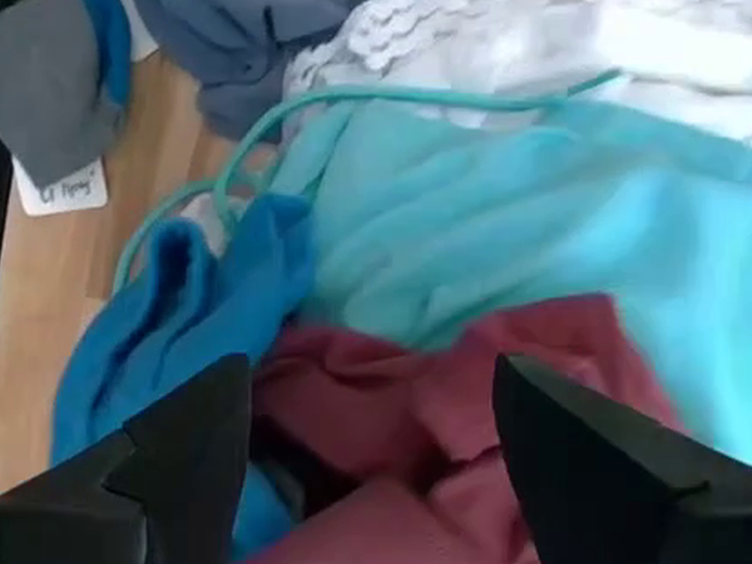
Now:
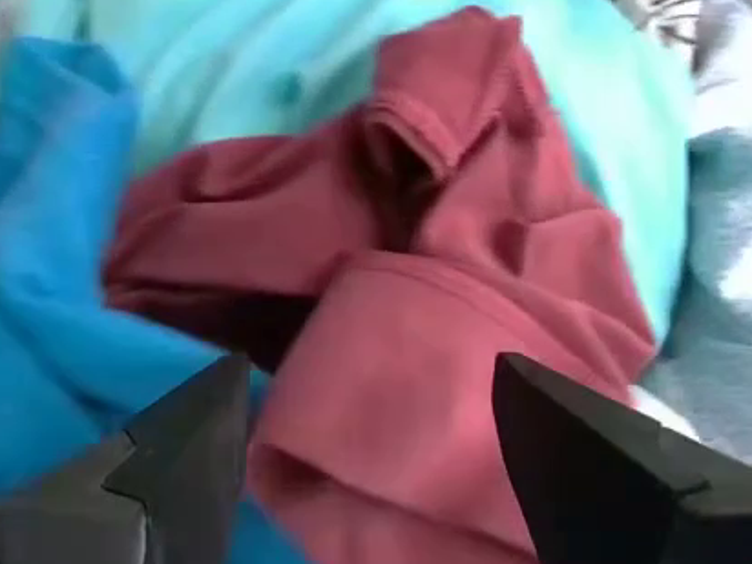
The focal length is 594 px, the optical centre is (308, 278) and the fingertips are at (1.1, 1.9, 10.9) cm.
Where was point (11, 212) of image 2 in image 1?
[195, 337]
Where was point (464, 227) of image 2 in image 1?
[469, 506]
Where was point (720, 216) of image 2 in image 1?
out of view
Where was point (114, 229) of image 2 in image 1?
[262, 358]
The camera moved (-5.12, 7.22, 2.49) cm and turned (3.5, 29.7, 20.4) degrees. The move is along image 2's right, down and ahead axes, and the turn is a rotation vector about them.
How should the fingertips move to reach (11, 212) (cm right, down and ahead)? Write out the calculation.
Match in image 1: (195, 337)
Lens distortion: small
Without the rotation = (195, 337) rotated by (-3.5, -29.7, -20.4) degrees = (-145, 507)
Parallax in y = 507 - 212 = 295 px
Pixels from centre = 507 - 278 = 229 px
Depth = (focal length × move down - pixels from centre × move ahead) / parallax = (594 × 7.22 - 229 × 2.49) / 295 = (4288.68 - 570.21) / 295 = 3718.47 / 295 = 12.6 cm
Right of the camera = (x - centre x) × depth / focal length = (11 - 308) × 12.6 / 594 = -6.3 cm
Down from the camera = (y - centre y) × depth / focal length = (212 - 278) × 12.6 / 594 = -1.4 cm
From the fingertips = (right, down, depth) - fingertips = (-6.3, -1.4, 12.6) - (1.1, 1.9, 10.9) = (-7.4, -3.3, 1.7) cm
Between the fingers? no
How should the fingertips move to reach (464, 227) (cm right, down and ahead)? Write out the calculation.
Match in image 1: (469, 506)
Lens distortion: small
Without the rotation = (469, 506) rotated by (-3.5, -29.7, -20.4) degrees = (237, 524)
Parallax in y = 524 - 227 = 297 px
Pixels from centre = 524 - 278 = 246 px
Depth = (focal length × move down - pixels from centre × move ahead) / parallax = (594 × 7.22 - 246 × 2.49) / 297 = (4288.68 - 612.54) / 297 = 3676.14 / 297 = 12.4 cm
Right of the camera = (x - centre x) × depth / focal length = (464 - 308) × 12.4 / 594 = 3.3 cm
Down from the camera = (y - centre y) × depth / focal length = (227 - 278) × 12.4 / 594 = -1.1 cm
From the fingertips = (right, down, depth) - fingertips = (3.3, -1.1, 12.4) - (1.1, 1.9, 10.9) = (2.2, -3.0, 1.5) cm
Between the fingers? no
